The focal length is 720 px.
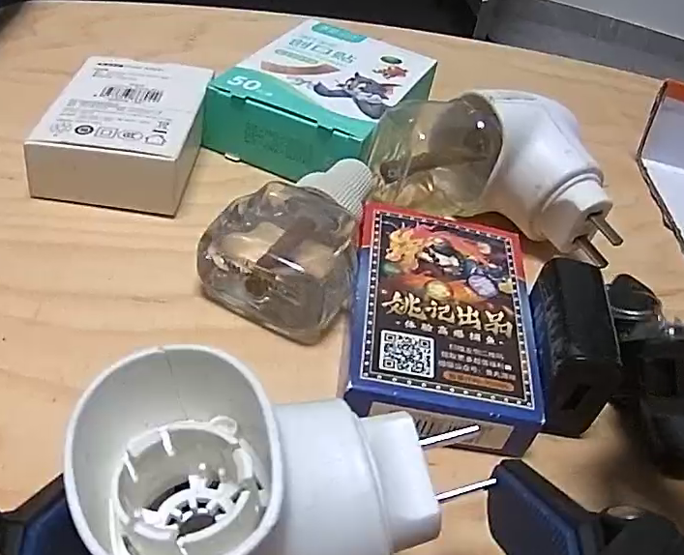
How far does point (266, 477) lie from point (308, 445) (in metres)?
0.011

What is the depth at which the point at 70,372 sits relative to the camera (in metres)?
0.198

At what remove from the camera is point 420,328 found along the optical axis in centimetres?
21.2

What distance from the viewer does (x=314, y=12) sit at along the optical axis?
140.7 centimetres

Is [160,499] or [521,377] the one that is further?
[521,377]

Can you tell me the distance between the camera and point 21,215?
0.805 feet

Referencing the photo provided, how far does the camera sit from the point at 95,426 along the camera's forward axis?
126mm

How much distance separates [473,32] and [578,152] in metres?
1.172

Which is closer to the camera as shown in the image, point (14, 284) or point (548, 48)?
point (14, 284)

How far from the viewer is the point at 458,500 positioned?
19.2 centimetres

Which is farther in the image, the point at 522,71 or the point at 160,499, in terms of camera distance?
the point at 522,71

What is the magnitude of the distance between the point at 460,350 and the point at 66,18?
1.020 ft

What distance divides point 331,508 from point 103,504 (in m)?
0.040

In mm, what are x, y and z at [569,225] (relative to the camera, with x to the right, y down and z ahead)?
(86, -20, 263)

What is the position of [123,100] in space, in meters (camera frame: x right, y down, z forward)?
(-0.084, -0.070, 0.267)

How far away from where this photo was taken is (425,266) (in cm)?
23.4

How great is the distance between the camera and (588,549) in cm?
10.1

